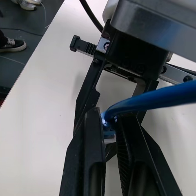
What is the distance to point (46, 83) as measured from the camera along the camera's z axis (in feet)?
0.564

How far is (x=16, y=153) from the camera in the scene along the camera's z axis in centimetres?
13.1

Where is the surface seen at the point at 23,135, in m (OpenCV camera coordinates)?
(-0.066, 0.033, 0.139)

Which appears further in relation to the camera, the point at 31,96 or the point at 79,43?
the point at 31,96

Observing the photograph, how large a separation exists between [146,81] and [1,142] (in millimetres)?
127

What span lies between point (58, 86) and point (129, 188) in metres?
0.130

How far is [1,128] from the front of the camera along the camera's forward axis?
0.457 ft

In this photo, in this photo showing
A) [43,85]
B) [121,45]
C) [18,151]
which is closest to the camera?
[121,45]

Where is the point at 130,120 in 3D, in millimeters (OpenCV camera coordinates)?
(15, 11, 77)

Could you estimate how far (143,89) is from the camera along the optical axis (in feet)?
0.386

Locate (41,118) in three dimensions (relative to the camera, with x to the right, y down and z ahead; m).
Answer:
(-0.054, 0.020, 0.150)

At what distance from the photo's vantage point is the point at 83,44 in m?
0.124

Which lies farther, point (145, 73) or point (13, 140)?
point (13, 140)

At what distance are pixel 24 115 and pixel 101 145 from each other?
111mm

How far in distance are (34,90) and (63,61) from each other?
51mm

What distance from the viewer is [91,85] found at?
11.3 centimetres

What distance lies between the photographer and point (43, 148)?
0.447 ft

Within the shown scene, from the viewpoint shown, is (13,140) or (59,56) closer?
(13,140)

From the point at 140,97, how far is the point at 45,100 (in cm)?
12.3

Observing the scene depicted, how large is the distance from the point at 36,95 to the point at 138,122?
120mm

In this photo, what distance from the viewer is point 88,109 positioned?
0.368ft

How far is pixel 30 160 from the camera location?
130 mm

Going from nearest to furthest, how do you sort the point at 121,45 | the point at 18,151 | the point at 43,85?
1. the point at 121,45
2. the point at 18,151
3. the point at 43,85
